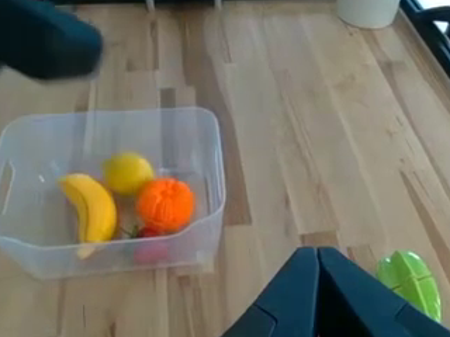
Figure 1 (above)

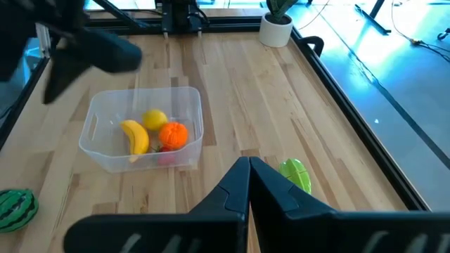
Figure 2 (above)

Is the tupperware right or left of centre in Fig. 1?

Left

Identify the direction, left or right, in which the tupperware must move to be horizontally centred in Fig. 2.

Right

